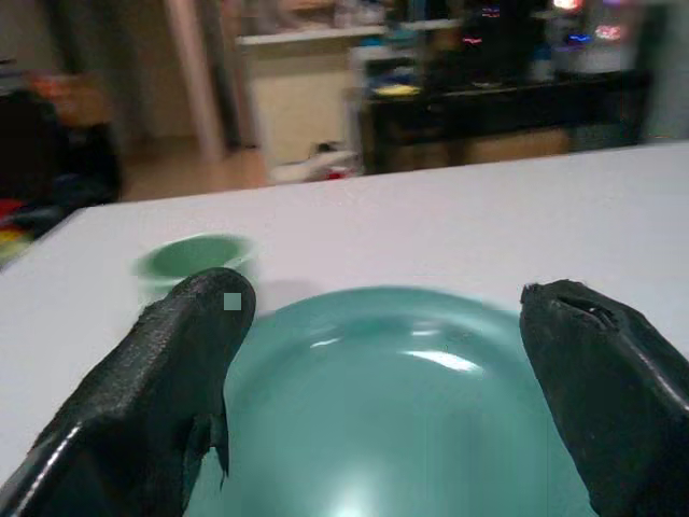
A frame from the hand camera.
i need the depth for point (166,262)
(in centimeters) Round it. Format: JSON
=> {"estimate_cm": 32}
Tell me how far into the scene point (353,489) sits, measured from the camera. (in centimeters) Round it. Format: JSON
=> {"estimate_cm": 21}
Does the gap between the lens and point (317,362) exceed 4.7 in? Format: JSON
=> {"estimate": true}
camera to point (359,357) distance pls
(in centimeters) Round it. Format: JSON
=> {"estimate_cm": 29}
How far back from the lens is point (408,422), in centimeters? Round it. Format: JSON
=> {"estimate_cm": 24}
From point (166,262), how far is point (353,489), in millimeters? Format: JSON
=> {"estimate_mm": 205}
